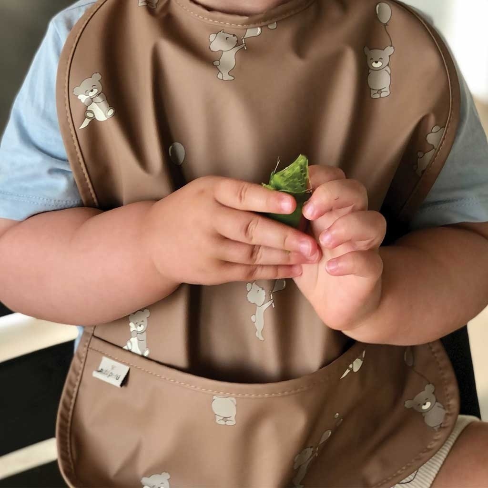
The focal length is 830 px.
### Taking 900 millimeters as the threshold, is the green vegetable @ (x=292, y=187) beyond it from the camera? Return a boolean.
False

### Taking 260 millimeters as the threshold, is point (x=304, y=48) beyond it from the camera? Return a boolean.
True

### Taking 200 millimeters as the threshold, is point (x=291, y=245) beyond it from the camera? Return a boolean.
True

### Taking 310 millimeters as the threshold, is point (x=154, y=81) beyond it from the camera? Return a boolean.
True

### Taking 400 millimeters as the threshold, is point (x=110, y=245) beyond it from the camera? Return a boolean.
True

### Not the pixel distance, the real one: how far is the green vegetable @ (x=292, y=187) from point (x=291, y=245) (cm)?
About 3.6 centimeters

